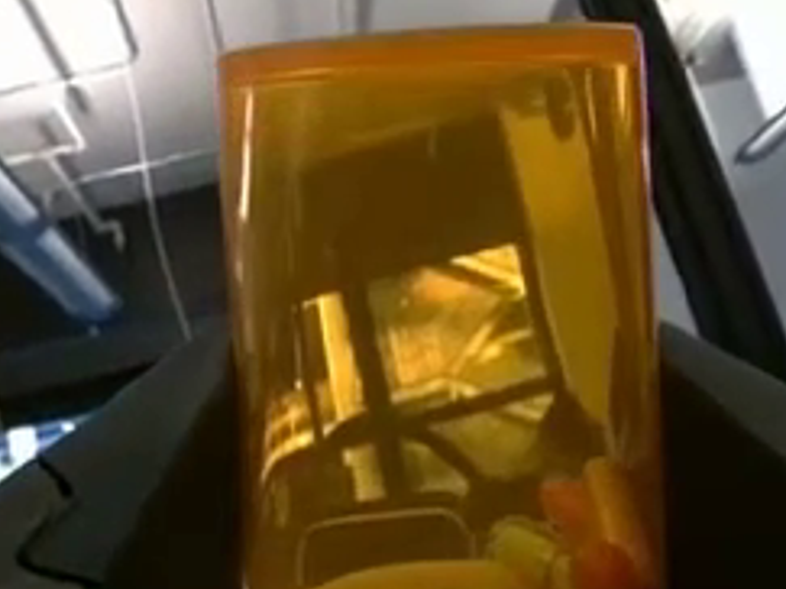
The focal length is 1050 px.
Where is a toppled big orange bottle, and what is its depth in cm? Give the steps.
Pixel: (435, 153)
Endpoints: (240, 403), (657, 394)
Size in the image = √((657 − 240)² + (403 − 394)²) = 417 px
True size ≈ 3.5 cm
Distance from the camera = focal length × true size / size in the image = 1050 × 3.5 / 417 = 8.8 cm
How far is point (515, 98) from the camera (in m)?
0.087
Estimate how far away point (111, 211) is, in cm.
495.1
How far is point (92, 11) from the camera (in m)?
3.549
